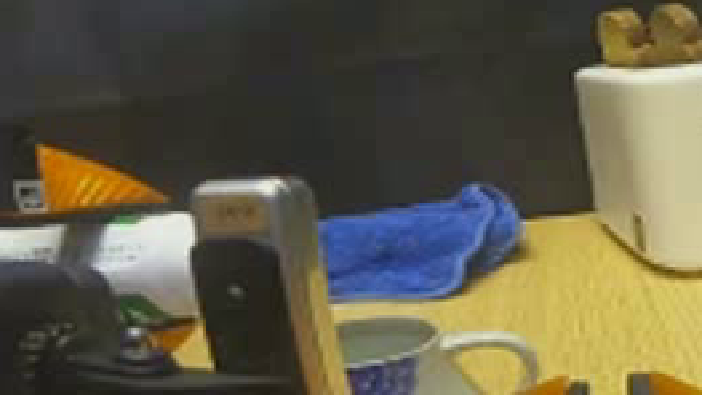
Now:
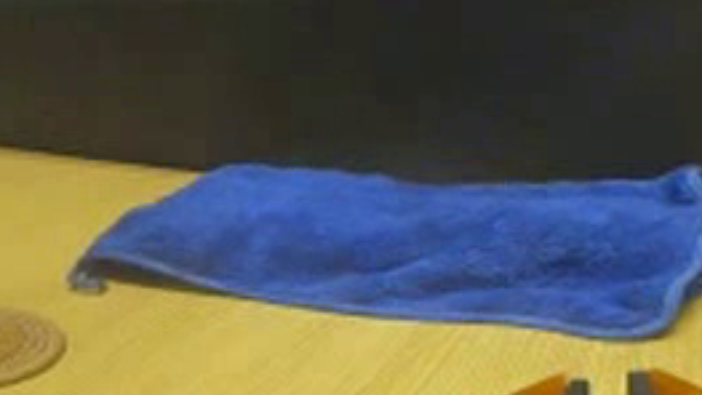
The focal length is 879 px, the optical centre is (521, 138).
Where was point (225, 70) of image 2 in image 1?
[111, 163]
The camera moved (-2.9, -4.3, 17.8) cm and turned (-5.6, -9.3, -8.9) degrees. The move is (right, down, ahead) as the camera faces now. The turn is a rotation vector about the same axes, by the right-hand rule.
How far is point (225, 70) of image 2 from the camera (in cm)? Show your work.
In image 1: (111, 163)
Lens distortion: too large to triangulate
Depth by eye ≈ 63.9 cm
